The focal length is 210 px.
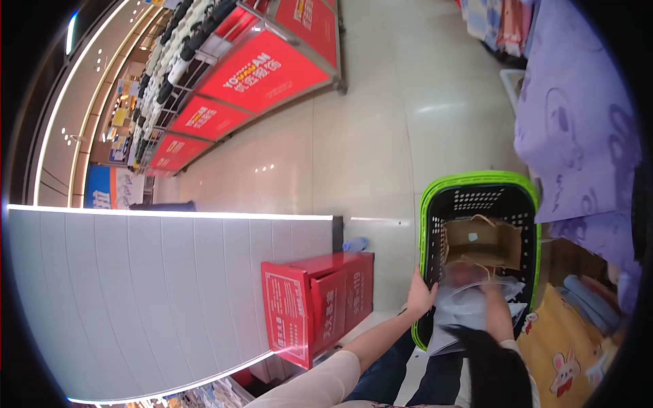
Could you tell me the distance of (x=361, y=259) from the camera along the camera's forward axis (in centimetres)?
96.1

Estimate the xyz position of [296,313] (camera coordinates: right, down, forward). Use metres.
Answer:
(-0.105, 0.325, 0.606)

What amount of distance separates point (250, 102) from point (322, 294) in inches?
53.08

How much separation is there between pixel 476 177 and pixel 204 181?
2682 mm

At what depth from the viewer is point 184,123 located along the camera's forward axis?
4.534ft

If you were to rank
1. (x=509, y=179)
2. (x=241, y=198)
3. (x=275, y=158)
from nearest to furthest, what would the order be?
(x=509, y=179) → (x=275, y=158) → (x=241, y=198)

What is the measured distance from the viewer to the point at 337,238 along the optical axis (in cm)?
110.3

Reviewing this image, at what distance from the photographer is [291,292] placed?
1.998 feet

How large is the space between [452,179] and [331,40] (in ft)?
3.802

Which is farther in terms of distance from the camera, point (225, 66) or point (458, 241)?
point (225, 66)

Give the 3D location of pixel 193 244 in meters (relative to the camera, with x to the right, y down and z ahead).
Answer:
(-0.375, 0.090, 0.485)

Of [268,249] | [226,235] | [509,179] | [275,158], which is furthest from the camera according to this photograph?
[275,158]

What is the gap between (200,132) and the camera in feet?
5.299

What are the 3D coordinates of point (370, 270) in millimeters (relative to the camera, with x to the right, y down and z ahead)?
(210, 292, 1008)

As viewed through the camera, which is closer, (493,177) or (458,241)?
(493,177)

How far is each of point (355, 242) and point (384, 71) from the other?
108.7 cm

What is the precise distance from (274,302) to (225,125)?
1600 millimetres

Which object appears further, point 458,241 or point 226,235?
point 458,241

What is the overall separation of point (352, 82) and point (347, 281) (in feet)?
3.907

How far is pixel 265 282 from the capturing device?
660 millimetres

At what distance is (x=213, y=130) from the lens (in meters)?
1.630

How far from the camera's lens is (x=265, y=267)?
664 millimetres

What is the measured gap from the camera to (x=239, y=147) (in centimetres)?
179.5
